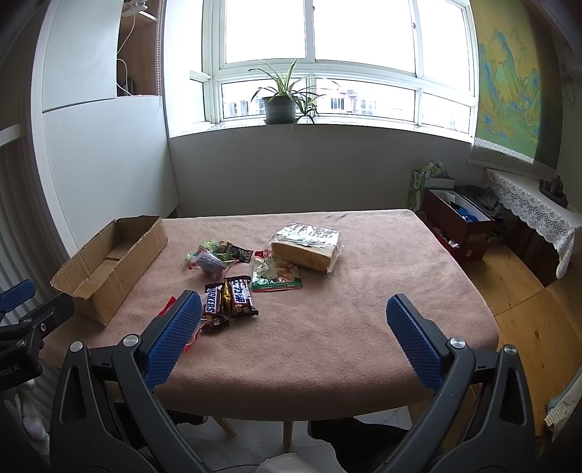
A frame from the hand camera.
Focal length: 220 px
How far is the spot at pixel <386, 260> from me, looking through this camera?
Maybe 14.8 in.
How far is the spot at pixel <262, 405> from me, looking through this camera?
Maybe 7.5 in.
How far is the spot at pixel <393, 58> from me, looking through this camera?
Maybe 48.5 in.
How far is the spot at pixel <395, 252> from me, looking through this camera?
Maybe 15.5 in.
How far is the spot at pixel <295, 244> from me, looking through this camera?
Maybe 14.2 in.
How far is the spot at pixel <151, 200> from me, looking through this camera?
Maybe 28.5 in.
